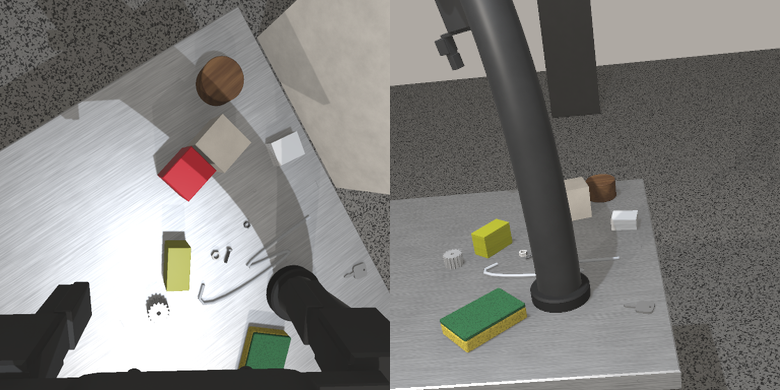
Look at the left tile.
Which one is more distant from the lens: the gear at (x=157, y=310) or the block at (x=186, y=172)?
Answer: gear
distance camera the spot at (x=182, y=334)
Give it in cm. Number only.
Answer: 49.4
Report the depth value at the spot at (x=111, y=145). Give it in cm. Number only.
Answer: 44.0
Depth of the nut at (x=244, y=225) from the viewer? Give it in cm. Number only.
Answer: 49.1
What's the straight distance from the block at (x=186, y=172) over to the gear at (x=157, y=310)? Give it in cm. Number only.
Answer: 21.1
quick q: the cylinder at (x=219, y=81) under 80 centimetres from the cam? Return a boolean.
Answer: True
